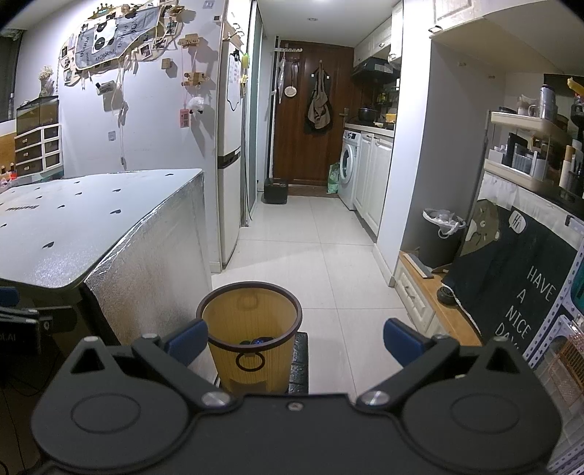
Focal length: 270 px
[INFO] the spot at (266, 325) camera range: 30in
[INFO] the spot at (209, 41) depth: 40in
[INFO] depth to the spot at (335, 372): 41in
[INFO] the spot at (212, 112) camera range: 47in
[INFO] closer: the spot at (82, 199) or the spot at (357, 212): the spot at (82, 199)
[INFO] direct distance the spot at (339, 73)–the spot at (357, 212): 72in
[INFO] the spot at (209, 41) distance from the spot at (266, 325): 53in
